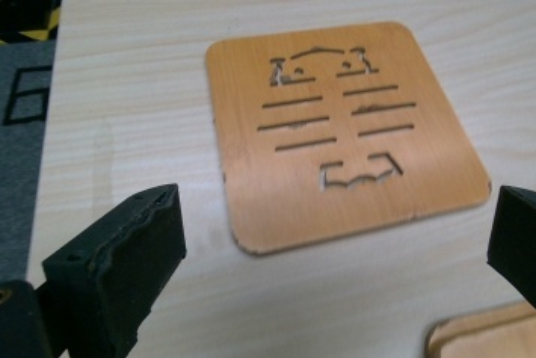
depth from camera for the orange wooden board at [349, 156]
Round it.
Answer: around 18 centimeters
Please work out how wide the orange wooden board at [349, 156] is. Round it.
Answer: around 14 centimeters
